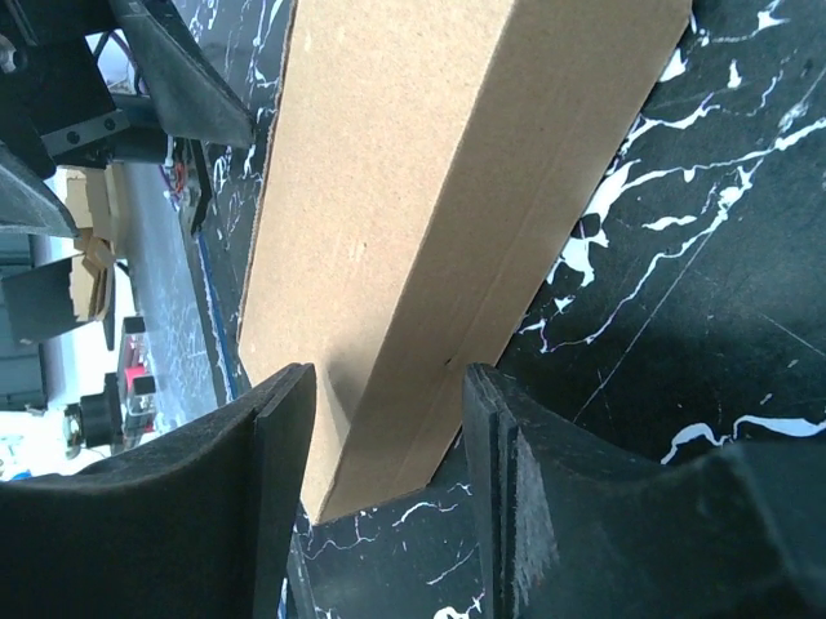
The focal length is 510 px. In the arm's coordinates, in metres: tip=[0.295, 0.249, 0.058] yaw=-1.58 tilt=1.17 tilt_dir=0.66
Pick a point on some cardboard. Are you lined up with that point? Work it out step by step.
Cardboard: pixel (448, 136)
Where the gripper would land if lowered straight down: (386, 371)
Gap right in the picture: about 0.042 m
Gap up in the picture: about 0.056 m
Picture right, in the arm's axes = (cos(yaw), sin(yaw)) = (cos(-1.58), sin(-1.58)) = (-0.009, -1.000)
Picture up, in the arm's axes = (-sin(yaw), cos(yaw)) = (1.000, -0.009)
Move = gap right * picture right + gap up * picture up = 0.042 * (-0.009, -1.000) + 0.056 * (1.000, -0.009) = (0.056, -0.043) m
Target = tip + move = (0.295, 0.249) + (0.056, -0.043) = (0.351, 0.206) m
Length of the move = sqrt(0.056^2 + (-0.043)^2) = 0.071 m
Lined up (within 0.02 m)? 0.071 >= 0.02, so no
